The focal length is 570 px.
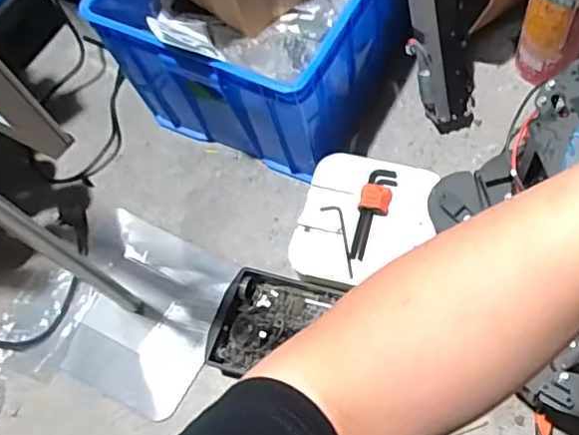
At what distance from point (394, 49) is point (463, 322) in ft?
3.402

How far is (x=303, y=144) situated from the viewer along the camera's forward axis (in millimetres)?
1047

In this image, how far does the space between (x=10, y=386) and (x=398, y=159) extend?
0.790 m

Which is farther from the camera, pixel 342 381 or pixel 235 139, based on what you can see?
pixel 235 139

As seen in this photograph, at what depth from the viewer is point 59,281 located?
1131 millimetres

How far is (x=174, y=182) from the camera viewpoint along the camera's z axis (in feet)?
4.051

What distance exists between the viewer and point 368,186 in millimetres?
985

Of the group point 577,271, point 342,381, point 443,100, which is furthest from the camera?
point 443,100

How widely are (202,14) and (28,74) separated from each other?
397 mm

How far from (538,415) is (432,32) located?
2.331ft

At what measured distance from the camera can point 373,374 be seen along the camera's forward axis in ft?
0.887

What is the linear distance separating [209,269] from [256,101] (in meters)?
0.325

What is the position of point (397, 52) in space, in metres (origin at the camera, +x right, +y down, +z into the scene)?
(0.235, -0.354, 1.204)

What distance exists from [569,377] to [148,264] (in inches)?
30.25

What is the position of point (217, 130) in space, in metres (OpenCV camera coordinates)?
(-0.131, -0.174, 1.202)

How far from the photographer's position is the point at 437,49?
1052 mm

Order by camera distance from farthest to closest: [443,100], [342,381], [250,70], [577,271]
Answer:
[443,100], [250,70], [342,381], [577,271]

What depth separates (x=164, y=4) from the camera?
1.179 metres

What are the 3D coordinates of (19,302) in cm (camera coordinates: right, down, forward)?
(-46.3, 15.4, 114.7)

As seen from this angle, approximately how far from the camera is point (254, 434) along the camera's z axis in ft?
0.879

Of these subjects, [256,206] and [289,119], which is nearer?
[289,119]

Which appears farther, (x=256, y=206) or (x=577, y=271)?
(x=256, y=206)

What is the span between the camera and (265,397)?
0.286m
